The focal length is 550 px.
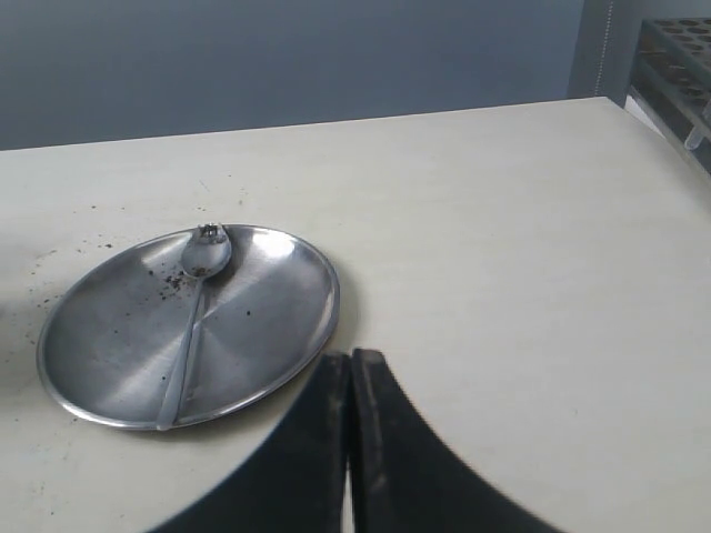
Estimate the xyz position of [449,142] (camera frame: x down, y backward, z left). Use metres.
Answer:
(-0.114, -0.614, -0.107)

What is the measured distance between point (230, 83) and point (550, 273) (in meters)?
0.590

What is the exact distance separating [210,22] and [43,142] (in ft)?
1.041

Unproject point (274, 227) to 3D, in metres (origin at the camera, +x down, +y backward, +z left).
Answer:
(-0.016, -0.500, 0.072)

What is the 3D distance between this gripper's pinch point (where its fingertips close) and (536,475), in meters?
0.214

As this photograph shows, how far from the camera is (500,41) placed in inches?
32.98

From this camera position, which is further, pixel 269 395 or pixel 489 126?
pixel 489 126

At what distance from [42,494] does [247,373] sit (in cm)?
12.5

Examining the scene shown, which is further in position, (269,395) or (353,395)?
(269,395)

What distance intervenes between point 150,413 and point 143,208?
26.6cm

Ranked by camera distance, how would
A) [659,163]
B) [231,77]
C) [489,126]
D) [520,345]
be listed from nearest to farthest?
1. [520,345]
2. [659,163]
3. [489,126]
4. [231,77]

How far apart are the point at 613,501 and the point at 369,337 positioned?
170mm

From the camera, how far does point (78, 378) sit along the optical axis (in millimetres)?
353

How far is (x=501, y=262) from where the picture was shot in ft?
1.426

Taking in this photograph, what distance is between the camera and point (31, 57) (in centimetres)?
77.6

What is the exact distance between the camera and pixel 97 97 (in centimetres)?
81.5

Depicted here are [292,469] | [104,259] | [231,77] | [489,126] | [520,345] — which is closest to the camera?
[292,469]

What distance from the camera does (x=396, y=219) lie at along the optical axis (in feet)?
1.629

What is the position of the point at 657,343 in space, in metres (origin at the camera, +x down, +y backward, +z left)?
(0.064, -0.357, -0.196)

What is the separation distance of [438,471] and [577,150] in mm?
569

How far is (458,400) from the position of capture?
13.02 inches

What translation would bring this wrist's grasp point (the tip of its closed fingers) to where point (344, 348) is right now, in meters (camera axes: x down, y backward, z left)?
(0.038, -0.251, 0.006)

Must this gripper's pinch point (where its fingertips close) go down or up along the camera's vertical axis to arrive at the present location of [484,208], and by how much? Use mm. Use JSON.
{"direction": "up", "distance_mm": 65}

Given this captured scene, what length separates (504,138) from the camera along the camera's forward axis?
61.5cm

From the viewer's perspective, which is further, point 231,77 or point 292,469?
point 231,77

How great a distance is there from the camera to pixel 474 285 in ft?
1.361

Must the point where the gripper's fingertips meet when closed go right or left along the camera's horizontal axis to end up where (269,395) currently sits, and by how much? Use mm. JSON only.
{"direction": "left", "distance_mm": 52}
